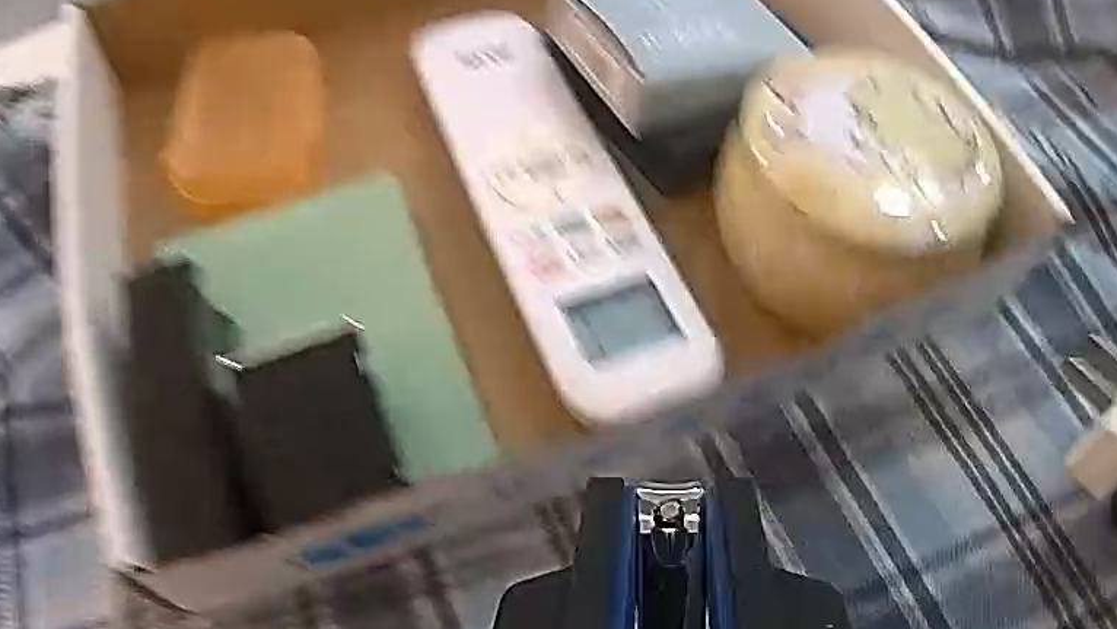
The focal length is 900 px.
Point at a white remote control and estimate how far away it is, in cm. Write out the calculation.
Pixel: (560, 222)
Edge pixels: (491, 250), (625, 178)
Apparent size = √((625 - 491)² + (250 - 178)²) = 152 px
Actual size ≈ 4.1 cm
Depth = focal length · actual size / apparent size = 900 · 4.1 / 152 = 24.3 cm
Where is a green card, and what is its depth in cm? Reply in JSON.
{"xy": [349, 295], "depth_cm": 21.5}
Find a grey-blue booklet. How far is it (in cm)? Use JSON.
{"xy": [670, 25], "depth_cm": 24.7}
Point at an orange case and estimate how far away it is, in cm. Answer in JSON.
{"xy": [242, 120], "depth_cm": 23.1}
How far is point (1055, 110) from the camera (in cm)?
31.6
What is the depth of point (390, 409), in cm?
20.2
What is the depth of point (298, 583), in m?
0.171
